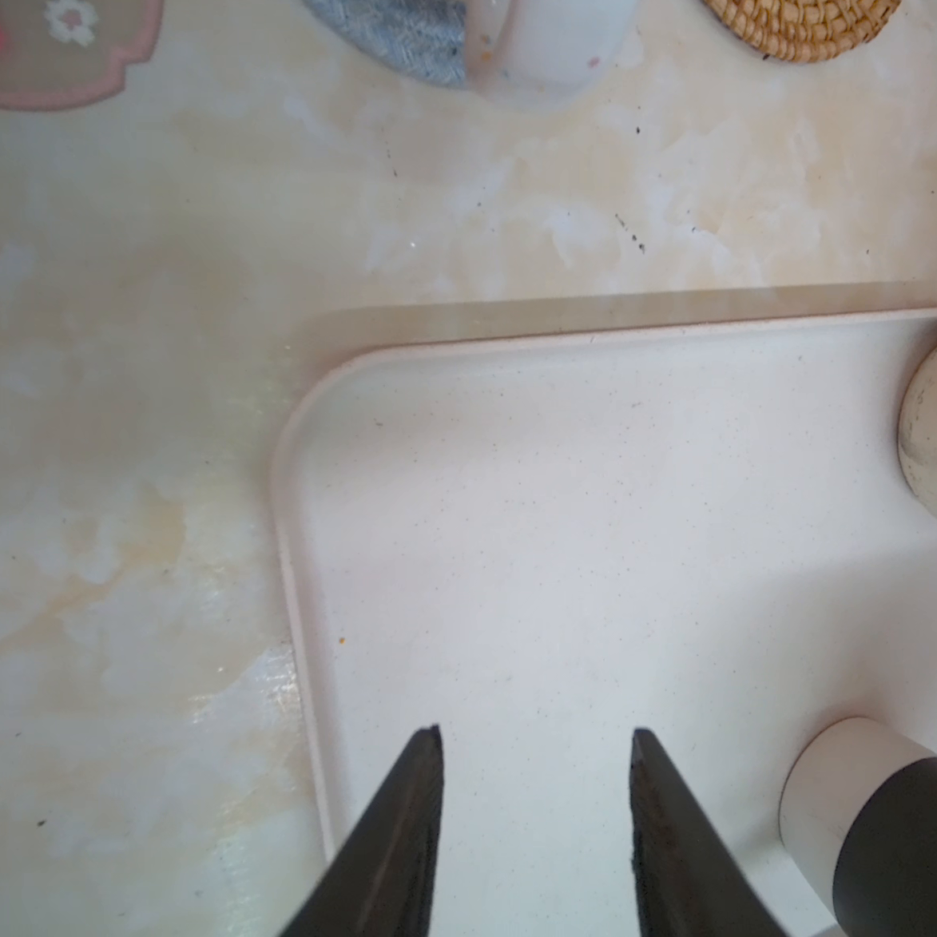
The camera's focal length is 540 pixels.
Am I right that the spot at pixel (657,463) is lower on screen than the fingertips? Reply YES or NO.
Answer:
NO.
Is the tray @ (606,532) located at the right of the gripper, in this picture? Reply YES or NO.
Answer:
YES.
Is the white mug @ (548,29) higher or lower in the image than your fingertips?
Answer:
Higher.
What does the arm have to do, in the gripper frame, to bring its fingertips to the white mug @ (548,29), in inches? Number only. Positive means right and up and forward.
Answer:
[0.1, 4.0, 1.1]
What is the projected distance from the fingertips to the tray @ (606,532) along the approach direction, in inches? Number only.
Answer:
3.5
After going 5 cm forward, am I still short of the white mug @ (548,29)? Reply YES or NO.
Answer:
NO.
